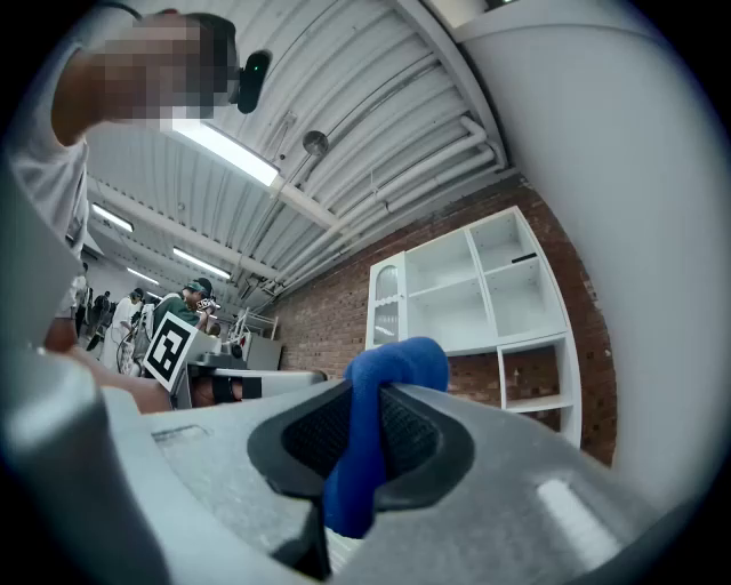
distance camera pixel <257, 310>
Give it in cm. 422.5
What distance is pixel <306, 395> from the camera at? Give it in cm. 7.9
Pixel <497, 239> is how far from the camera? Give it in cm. 87.4
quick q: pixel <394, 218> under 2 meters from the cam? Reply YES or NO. YES
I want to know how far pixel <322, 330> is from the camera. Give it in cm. 203.5
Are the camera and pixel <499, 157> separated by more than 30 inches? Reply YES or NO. YES
